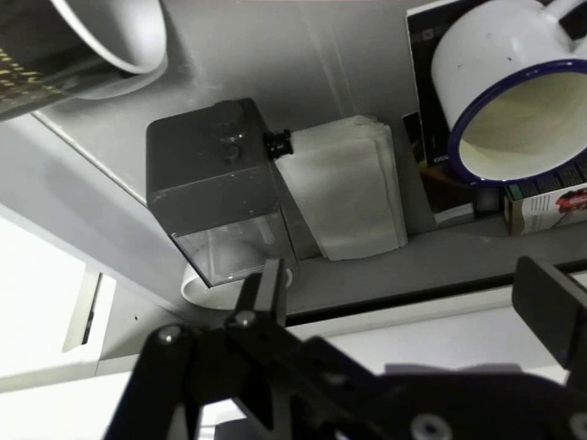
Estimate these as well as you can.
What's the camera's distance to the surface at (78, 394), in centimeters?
33.4 centimeters.
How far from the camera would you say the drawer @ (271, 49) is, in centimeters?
27.9 centimeters.
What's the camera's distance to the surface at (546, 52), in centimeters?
21.3 centimeters.
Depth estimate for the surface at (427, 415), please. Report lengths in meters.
0.072 meters.
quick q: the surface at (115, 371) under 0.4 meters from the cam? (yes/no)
Yes.
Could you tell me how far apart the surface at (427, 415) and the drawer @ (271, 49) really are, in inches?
10.1 inches.
